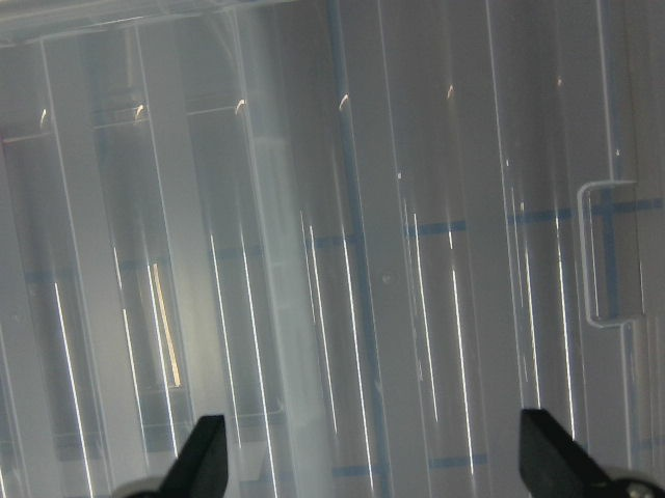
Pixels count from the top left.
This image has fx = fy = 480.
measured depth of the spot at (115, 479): 51 centimetres.
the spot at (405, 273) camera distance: 48 centimetres.
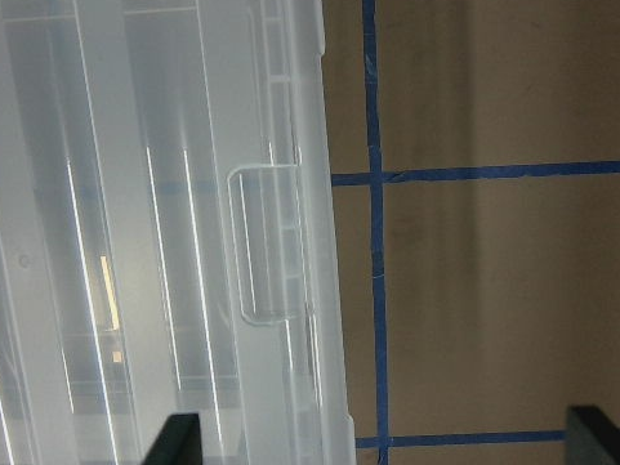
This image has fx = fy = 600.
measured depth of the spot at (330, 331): 35 centimetres.
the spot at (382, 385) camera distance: 53 centimetres.
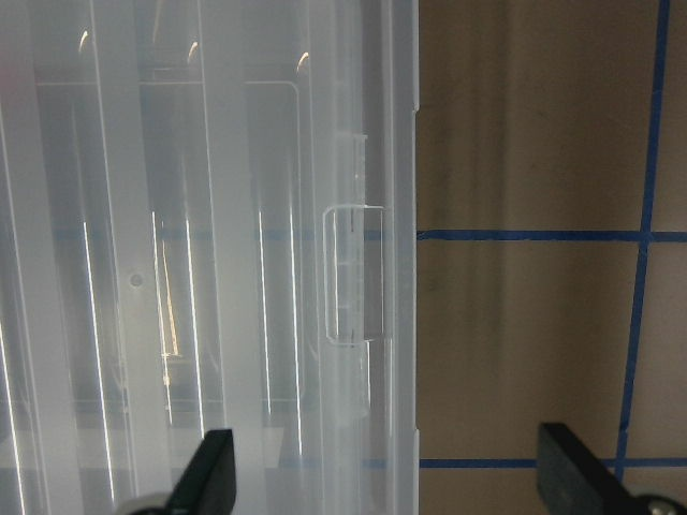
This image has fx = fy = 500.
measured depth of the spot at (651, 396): 51 centimetres.
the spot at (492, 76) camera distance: 46 centimetres.
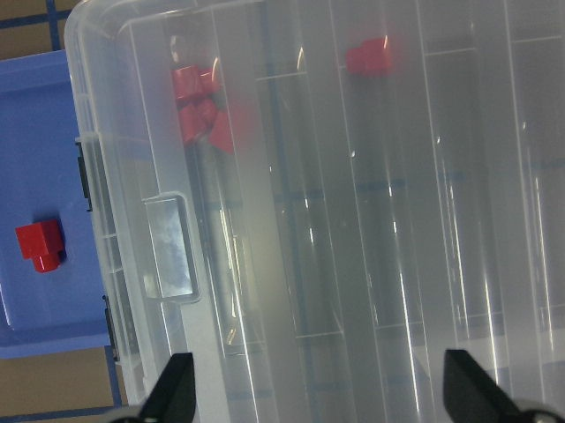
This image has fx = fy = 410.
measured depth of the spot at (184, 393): 13 centimetres.
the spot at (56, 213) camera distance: 49 centimetres.
